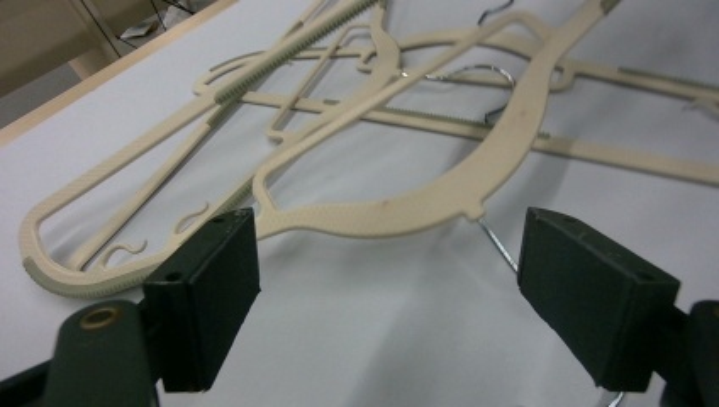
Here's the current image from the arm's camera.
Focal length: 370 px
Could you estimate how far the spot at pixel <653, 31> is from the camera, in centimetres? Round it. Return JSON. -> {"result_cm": 26}
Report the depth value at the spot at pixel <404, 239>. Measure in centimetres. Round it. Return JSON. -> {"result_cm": 18}
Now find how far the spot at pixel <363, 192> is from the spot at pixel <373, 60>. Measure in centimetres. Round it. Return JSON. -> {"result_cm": 15}
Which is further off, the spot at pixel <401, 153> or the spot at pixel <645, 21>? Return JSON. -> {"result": "spot at pixel <645, 21>"}
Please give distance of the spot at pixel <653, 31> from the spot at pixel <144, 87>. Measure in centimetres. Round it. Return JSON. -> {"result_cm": 42}
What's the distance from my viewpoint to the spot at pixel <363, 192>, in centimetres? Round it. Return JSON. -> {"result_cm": 21}
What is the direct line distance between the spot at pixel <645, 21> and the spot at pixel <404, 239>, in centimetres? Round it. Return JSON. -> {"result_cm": 26}
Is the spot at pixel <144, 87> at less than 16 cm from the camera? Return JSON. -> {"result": false}
